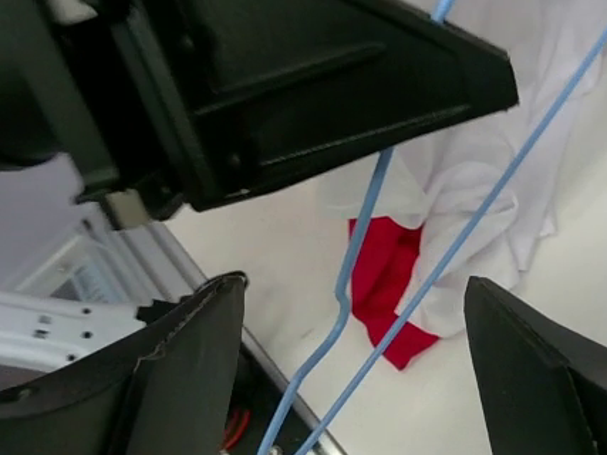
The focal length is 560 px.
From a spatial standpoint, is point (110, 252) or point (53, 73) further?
point (110, 252)

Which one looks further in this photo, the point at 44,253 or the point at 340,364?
the point at 44,253

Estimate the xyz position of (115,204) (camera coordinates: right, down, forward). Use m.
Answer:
(-0.041, -0.005, 0.126)

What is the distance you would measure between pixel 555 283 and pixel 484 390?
39.4 centimetres

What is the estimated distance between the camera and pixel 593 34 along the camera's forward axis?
1.840ft

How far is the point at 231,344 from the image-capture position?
5.52 inches

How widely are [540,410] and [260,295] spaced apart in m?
0.50

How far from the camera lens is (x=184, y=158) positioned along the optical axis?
135 millimetres

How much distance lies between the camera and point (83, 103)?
12.1cm

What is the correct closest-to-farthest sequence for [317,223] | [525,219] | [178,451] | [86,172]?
[178,451]
[86,172]
[525,219]
[317,223]

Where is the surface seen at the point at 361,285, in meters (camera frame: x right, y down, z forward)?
(0.057, 0.055, 0.536)

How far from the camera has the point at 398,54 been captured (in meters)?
0.13

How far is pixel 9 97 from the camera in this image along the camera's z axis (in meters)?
0.14

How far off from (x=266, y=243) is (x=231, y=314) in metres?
0.47

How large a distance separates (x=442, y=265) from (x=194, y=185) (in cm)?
36.8

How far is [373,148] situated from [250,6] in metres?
0.04

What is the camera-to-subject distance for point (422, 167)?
49.9 centimetres

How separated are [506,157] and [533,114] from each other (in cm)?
7.9

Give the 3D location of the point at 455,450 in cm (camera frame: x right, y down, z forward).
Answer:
(12.6, 18.4, 45.1)

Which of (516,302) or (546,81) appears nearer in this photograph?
(516,302)

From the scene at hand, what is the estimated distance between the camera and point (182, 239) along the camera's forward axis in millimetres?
654

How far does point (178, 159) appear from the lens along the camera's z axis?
136mm

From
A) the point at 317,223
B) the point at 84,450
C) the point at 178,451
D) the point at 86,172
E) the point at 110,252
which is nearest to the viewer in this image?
the point at 84,450
